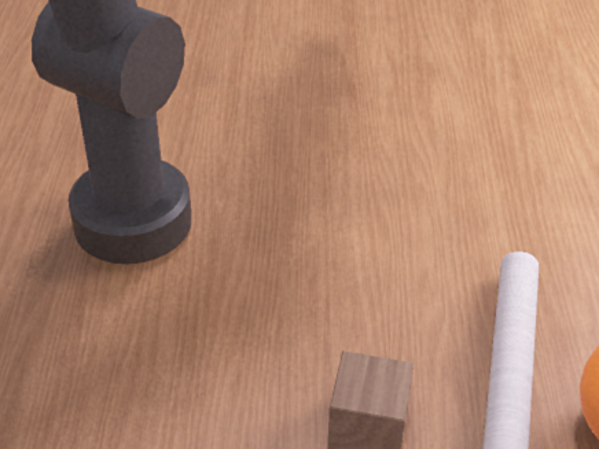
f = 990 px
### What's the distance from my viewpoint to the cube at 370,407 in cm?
54.9 centimetres or so.

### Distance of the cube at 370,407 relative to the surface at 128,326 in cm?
About 18.2 centimetres apart.

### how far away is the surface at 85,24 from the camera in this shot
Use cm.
Maybe 56.3 centimetres.

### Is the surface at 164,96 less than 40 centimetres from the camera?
no

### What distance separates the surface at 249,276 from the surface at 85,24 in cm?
I get 21.0 centimetres.

